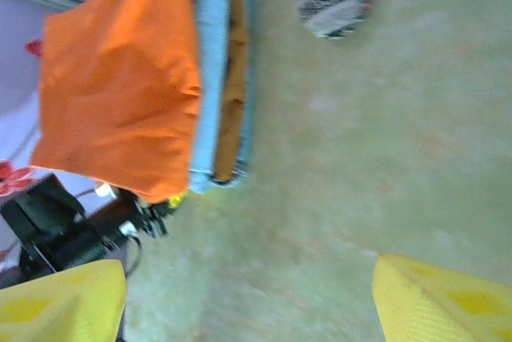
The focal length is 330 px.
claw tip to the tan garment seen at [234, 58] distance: 32 centimetres
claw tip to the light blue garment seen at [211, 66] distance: 30 centimetres
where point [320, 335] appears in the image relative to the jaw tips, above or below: below
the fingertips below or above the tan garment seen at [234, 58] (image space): below
